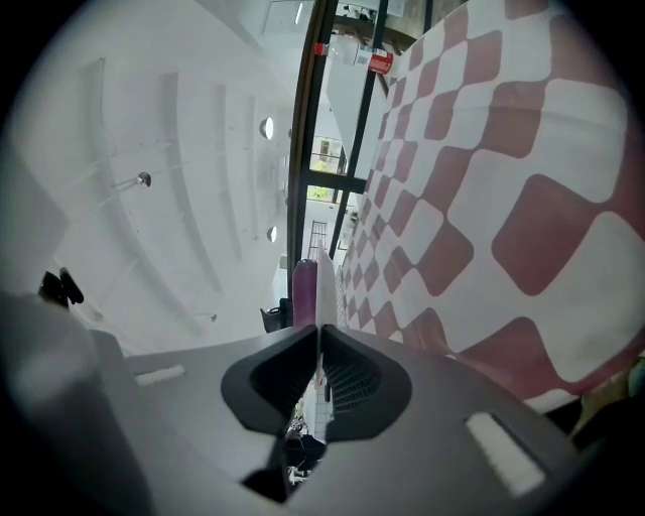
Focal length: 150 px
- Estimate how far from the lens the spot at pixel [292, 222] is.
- Roughly 71 cm.
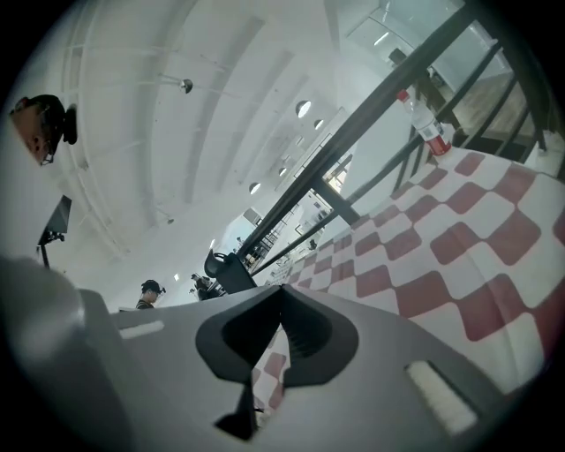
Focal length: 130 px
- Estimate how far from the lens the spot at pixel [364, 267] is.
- Roughly 31 cm.
